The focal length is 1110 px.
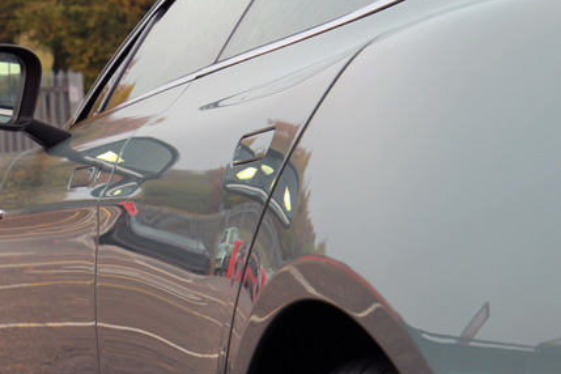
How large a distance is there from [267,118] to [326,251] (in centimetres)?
38

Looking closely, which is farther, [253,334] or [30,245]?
[30,245]

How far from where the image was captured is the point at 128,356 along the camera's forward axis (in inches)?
80.4

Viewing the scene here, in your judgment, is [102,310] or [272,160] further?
[102,310]

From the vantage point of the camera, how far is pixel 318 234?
4.79ft

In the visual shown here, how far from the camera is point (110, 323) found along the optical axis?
2.12 meters

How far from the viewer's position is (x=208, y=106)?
207 centimetres

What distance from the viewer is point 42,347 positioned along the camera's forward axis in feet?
8.41

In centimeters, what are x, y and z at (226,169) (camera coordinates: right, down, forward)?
(-9, -3, 180)

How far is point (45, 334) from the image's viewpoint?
2535 millimetres

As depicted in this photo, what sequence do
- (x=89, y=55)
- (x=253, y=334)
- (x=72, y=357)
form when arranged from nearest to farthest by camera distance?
1. (x=253, y=334)
2. (x=72, y=357)
3. (x=89, y=55)

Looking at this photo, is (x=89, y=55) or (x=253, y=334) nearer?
(x=253, y=334)

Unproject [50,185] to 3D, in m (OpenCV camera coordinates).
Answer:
(-0.56, 0.00, 2.70)

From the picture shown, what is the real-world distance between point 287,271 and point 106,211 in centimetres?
80

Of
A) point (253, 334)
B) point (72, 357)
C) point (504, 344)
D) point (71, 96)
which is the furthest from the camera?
point (71, 96)

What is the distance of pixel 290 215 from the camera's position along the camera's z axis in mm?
1544

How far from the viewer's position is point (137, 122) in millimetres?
2413

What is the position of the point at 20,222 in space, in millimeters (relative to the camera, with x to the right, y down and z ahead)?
(-666, 93, 2827)

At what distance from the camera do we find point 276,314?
61.1 inches

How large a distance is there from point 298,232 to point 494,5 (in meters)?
0.39

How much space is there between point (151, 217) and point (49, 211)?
68 centimetres

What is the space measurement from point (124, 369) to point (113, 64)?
4.21ft

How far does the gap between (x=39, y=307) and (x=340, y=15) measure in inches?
43.2
